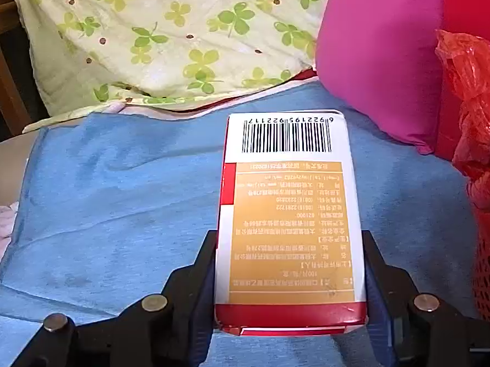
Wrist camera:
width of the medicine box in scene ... 4.5 centimeters
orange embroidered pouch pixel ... Not found
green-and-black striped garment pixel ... Not in view
